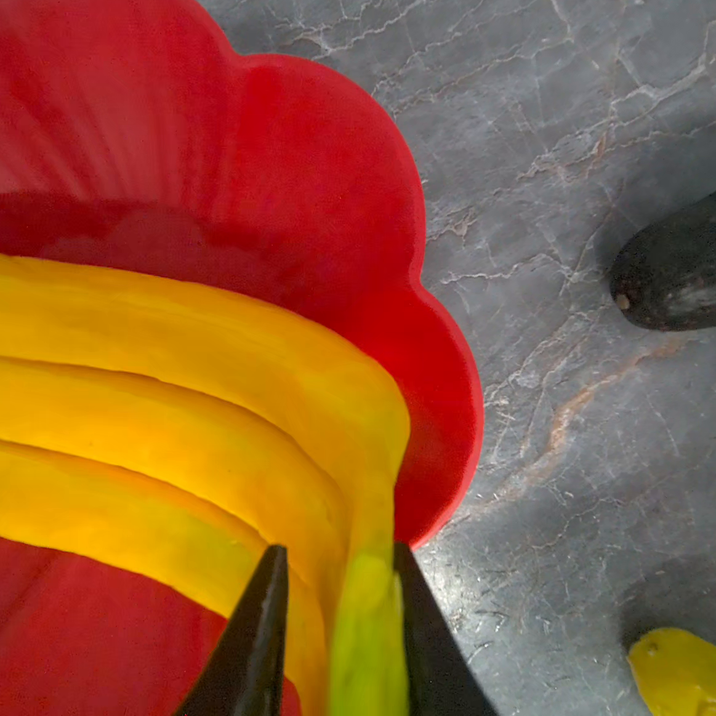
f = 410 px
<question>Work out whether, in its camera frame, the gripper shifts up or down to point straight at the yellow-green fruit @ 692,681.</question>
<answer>down</answer>
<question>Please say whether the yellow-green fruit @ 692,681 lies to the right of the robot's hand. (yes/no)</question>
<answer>Yes.</answer>
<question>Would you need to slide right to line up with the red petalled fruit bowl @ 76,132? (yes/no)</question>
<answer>No.</answer>
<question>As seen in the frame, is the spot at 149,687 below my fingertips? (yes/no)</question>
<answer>Yes.</answer>
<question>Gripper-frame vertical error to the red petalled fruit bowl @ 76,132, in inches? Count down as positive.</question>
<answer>-3.2</answer>
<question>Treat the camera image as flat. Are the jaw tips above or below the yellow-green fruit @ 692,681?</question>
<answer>Above.</answer>
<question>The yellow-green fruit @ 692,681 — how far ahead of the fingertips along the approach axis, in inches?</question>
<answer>1.0</answer>
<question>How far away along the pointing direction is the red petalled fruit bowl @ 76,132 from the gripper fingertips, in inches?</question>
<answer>4.2</answer>
